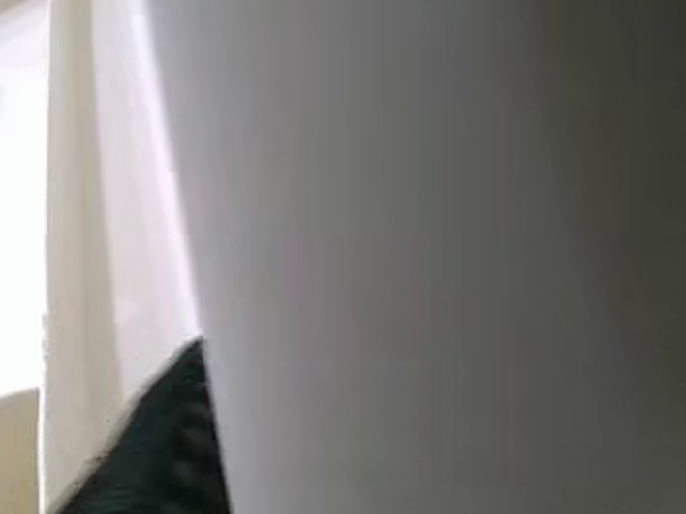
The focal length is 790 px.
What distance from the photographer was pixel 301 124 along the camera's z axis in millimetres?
63

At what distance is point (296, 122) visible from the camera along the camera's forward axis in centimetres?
6.3

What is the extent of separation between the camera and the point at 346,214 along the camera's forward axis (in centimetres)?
6.2

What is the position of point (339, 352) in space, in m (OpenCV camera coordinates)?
(0.000, 0.008, 0.064)

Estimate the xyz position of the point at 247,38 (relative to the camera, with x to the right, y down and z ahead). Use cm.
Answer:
(-0.7, -1.7, 6.4)

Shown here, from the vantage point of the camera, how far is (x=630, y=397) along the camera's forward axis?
59 mm

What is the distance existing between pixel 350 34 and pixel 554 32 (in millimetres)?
14

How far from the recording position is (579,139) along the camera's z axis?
0.181ft

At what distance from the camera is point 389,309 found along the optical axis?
61mm

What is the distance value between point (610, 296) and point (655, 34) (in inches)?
0.79

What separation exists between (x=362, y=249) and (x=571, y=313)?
0.02m

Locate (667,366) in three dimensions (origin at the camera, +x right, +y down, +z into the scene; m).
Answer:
(0.025, 0.008, 0.059)

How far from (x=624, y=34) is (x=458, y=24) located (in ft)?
0.04

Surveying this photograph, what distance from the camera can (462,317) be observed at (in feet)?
0.20

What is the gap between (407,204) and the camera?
2.33 inches

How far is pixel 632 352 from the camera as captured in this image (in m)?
0.06
